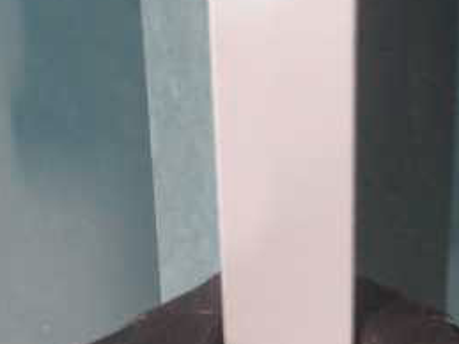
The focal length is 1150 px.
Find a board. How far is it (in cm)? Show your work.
Pixel: (280, 158)
Endpoints: (218, 218), (353, 218)
Size in pixels = 353 − 218 = 135 px
Actual size ≈ 1.4 cm
Depth = focal length × actual size / size in pixels = 1150 × 1.4 / 135 = 11.9 cm
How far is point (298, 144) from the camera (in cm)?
12.1
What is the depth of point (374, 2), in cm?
16.6
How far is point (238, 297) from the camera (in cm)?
12.7
